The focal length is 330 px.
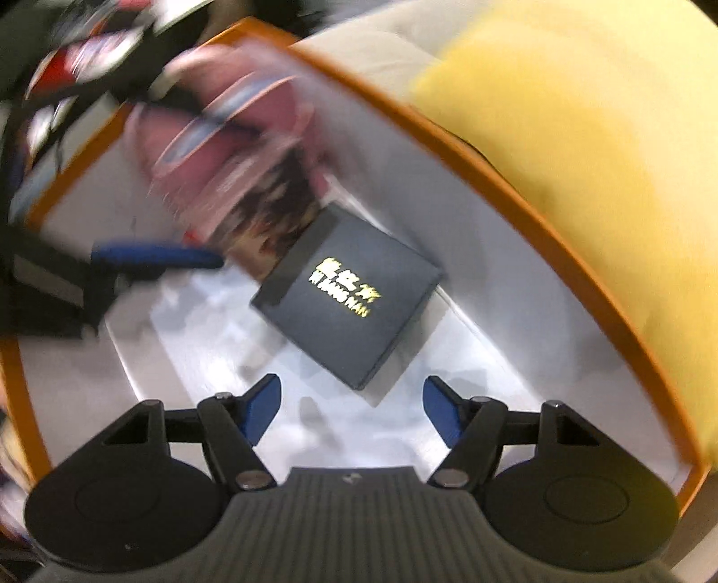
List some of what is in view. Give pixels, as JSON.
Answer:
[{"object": "dark box", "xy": [349, 295]}]

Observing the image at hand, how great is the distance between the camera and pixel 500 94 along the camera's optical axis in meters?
0.176

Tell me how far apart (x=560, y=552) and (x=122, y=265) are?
0.260 metres

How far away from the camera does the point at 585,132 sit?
0.486ft

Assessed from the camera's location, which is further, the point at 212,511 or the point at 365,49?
the point at 365,49

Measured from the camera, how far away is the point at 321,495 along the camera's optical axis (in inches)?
2.11

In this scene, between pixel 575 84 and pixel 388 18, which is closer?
pixel 575 84

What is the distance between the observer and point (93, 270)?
0.584ft

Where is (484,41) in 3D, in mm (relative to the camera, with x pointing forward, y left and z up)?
(176, -95, 191)

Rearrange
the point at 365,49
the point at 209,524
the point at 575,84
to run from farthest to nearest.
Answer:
the point at 365,49 > the point at 575,84 > the point at 209,524

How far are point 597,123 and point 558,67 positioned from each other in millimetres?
49

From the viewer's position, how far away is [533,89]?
0.162 m

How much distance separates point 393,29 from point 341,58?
11.9 centimetres

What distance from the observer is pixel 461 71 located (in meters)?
0.190

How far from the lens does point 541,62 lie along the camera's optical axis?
0.155 metres

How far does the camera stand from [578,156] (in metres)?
0.155

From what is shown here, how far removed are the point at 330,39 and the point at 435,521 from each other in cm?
48.8

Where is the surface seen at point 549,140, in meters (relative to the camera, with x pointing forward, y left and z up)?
(0.164, -0.121, 0.101)
